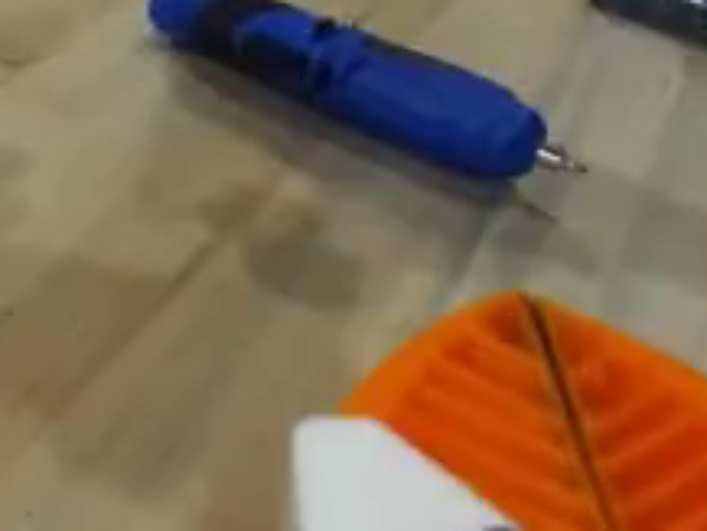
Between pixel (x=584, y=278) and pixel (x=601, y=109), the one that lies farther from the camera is pixel (x=601, y=109).
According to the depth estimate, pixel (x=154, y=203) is 0.492 meters from the camera.
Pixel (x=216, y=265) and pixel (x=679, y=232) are 0.243 meters apart.
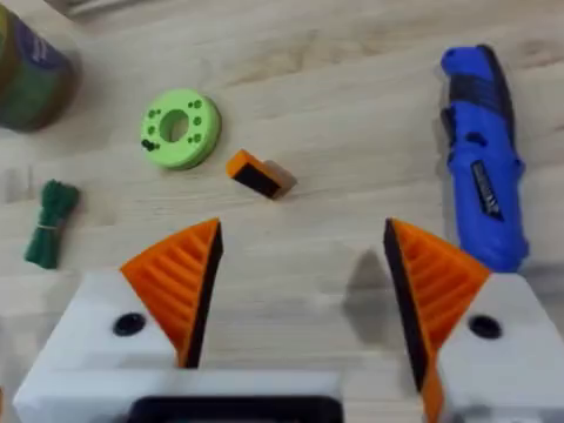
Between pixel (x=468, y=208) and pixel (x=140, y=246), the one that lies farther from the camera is pixel (x=140, y=246).
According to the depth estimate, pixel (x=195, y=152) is 0.448 meters from the camera.
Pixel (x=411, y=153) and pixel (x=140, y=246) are 0.301 meters apart.
